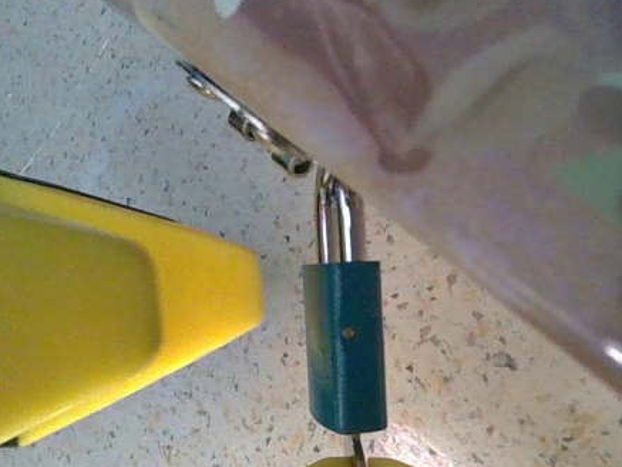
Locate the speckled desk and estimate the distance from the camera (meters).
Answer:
(67, 120), 0.283 meters

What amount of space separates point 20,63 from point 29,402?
0.33 metres

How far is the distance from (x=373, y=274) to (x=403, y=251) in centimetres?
6.1

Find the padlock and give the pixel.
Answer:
(346,340)

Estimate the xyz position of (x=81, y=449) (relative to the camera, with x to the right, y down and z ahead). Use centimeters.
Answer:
(-9.7, 9.1, 23.5)

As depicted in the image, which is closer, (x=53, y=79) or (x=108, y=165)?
(x=108, y=165)

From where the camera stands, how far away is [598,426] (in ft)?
0.33

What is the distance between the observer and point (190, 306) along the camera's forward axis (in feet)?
0.36

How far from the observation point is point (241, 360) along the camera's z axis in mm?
175

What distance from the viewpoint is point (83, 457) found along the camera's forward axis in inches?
9.22

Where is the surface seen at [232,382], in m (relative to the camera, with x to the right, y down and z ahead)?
(-0.025, 0.047, 0.176)

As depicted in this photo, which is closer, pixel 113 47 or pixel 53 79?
pixel 113 47

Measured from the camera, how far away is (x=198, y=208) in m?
0.20

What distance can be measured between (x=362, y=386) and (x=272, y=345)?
92 mm

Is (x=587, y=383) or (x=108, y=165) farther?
(x=108, y=165)

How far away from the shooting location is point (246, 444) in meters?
0.17

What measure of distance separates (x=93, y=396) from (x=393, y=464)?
0.05 m

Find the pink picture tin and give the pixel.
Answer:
(537, 120)

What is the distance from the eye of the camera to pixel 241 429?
6.72 inches

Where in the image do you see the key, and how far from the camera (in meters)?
(359, 453), 0.083 meters

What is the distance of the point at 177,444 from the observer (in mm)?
192
